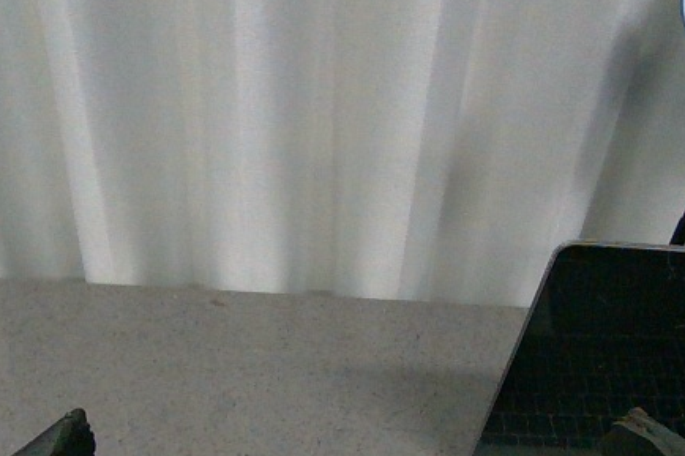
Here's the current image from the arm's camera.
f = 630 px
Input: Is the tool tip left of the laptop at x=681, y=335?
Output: yes
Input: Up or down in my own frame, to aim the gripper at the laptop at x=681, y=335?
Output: down
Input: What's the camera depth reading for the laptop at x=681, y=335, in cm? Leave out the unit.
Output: 35.2
